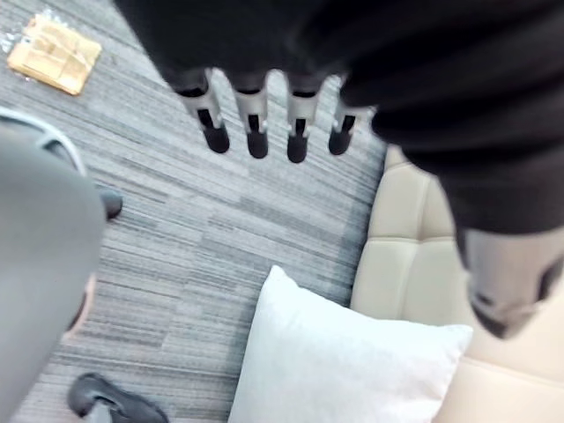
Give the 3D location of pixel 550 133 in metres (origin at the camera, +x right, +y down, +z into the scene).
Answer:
(0.070, -0.023, 0.070)

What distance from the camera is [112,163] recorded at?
19.30 inches

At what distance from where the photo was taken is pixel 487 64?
2.38 inches

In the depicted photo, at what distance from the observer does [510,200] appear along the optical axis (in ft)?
0.27

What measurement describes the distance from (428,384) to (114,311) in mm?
520

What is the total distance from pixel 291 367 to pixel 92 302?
0.36m

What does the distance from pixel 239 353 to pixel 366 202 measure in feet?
1.62

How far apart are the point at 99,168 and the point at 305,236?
1.453ft

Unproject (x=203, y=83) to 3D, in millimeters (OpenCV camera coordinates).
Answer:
(-40, -64, 124)

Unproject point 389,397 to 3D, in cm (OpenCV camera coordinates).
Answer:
(13.1, 23.0, 34.2)

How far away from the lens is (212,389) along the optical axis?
54.3cm

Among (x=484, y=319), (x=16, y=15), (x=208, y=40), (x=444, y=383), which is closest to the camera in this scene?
(x=208, y=40)

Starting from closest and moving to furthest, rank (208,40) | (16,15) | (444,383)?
(208,40), (444,383), (16,15)

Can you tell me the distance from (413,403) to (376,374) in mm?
52

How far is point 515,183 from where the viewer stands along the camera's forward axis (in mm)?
76

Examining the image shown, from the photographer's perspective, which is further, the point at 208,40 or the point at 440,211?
the point at 440,211

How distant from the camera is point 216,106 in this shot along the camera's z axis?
0.15 m

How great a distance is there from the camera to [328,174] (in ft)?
2.24

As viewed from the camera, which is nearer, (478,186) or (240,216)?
(478,186)

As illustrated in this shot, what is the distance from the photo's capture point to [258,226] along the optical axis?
0.60 metres

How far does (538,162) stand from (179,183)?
55.3 cm

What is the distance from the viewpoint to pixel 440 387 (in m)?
0.34

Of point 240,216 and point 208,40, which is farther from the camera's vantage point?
point 240,216
